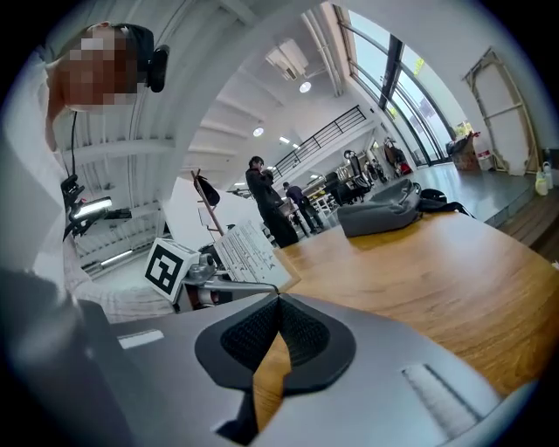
Is the distance from the camera to point <386, 230> greater than the distance to point <230, 260>? Answer yes or no. Yes
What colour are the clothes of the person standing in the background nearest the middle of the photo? Black
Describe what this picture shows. A fisheye view from a gripper over a wooden table with a grey bag on it, in a bright white room with large windows, a person wearing a headset close by on the left and other people standing in the background.
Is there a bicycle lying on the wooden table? No
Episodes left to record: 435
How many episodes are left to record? 435 episodes
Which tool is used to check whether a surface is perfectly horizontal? A spirit level
Looking at this photo, what's the depth of the spot @ <247, 249>? Give it in centimeters. Answer in a sentence. The distance between the lens and the spot @ <247, 249> is 21.2 centimetres.
